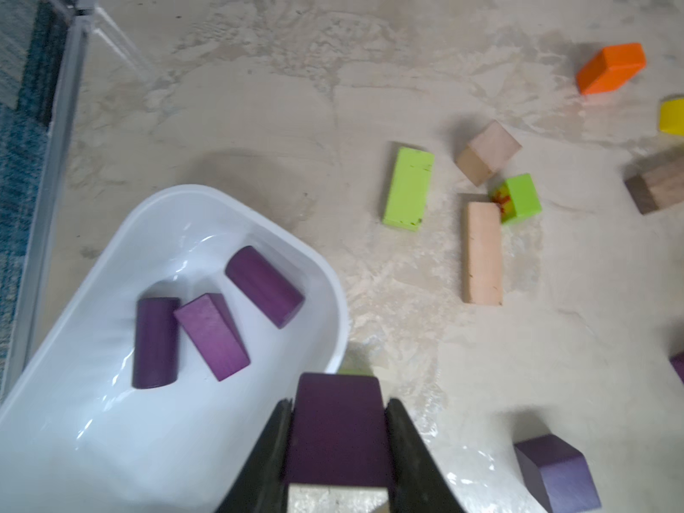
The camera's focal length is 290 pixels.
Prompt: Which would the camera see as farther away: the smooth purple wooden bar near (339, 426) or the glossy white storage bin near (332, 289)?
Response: the glossy white storage bin

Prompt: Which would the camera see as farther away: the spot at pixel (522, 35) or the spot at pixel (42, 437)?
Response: the spot at pixel (522, 35)

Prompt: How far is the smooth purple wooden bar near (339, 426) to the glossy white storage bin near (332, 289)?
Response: 9 cm

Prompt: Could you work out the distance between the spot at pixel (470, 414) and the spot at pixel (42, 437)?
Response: 30 cm

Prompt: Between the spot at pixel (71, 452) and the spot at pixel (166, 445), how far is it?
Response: 7 cm

